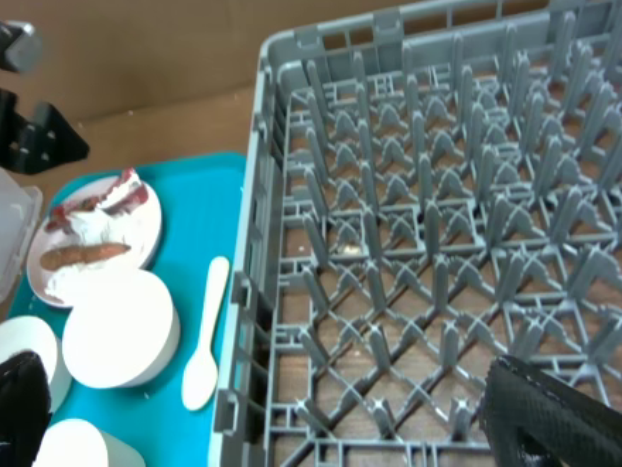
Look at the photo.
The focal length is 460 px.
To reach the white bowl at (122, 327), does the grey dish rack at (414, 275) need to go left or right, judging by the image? Left
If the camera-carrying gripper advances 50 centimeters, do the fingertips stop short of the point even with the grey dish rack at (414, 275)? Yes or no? No
